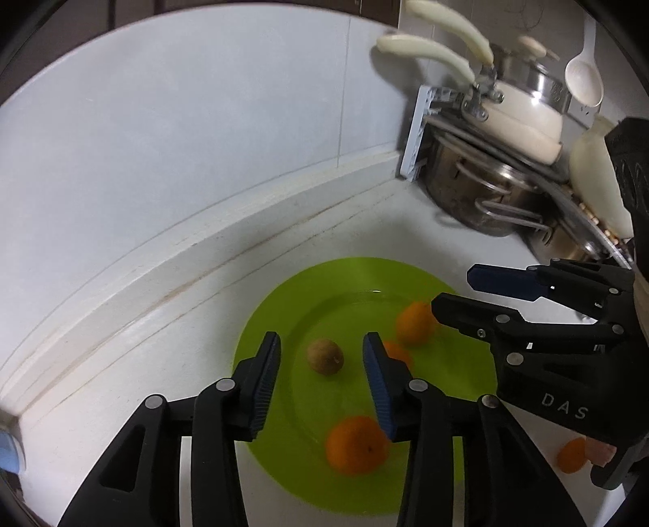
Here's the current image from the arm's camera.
Operator: The small round brown fruit near column 325, row 356 is less than 80 mm from camera, true?
Robot: No.
Operator: So how far away from us is the surface at column 445, row 451 in this picture (mm)?
Robot: 47 mm.
Operator: What's the depth of the round lime-green plastic plate near column 280, row 308 in this frame (mm)?
Robot: 204 mm.
Operator: How long would a straight line from the small round brown fruit near column 325, row 356 to the round lime-green plastic plate near column 280, row 308 be (mm)?
Robot: 58 mm.
